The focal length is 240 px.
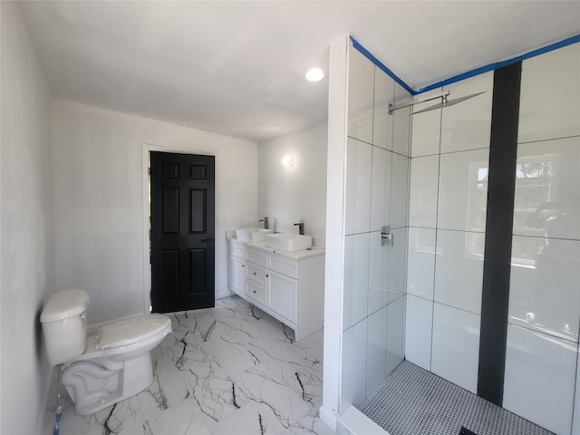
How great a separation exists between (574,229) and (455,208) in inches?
21.5

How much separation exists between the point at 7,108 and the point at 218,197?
7.27 feet

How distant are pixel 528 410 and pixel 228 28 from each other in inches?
107

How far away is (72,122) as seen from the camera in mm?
2262

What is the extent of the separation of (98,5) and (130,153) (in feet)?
5.60

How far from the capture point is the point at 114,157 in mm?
2490

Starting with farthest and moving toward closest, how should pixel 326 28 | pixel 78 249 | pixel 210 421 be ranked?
pixel 78 249
pixel 210 421
pixel 326 28

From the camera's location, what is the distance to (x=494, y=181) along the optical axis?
1507 mm

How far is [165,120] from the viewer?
8.87 ft

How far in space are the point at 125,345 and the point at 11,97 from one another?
145cm

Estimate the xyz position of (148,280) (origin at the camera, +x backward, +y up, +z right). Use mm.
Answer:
(-2729, -711, -1601)

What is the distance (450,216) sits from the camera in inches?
66.6

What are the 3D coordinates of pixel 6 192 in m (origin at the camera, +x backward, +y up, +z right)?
(-1.00, 0.10, -1.17)

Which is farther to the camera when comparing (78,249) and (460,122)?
(78,249)

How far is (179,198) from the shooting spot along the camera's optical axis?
112 inches

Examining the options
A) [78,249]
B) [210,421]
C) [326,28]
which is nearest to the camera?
[326,28]

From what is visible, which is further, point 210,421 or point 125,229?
point 125,229

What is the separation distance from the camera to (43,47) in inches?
55.8

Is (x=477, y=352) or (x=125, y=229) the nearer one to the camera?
(x=477, y=352)

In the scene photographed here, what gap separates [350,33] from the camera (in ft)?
4.11

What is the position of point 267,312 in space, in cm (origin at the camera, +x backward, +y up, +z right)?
(-261, -102, -24)

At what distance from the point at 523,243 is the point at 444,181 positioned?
57 cm

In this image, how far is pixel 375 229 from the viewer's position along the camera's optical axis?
1563 millimetres
